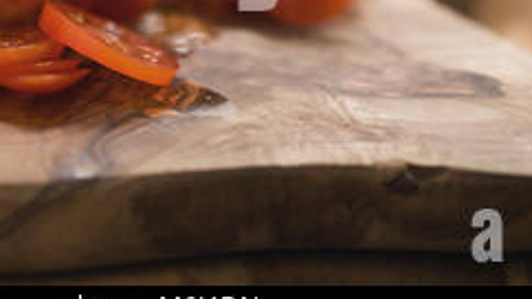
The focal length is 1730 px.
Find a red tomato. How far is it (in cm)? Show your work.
Position in the image: (108, 42)
Opposite edges: (40, 12), (174, 73)
Size in pixels = sqrt((174 - 40)**2 + (73 - 12)**2) = 147 px
Physical size ~ 4.0 cm
Depth = focal length * physical size / size in pixels = 1730 * 4.0 / 147 = 47.1 cm
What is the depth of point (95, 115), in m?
0.454
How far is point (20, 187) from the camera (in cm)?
42.3
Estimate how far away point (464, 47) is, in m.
0.505
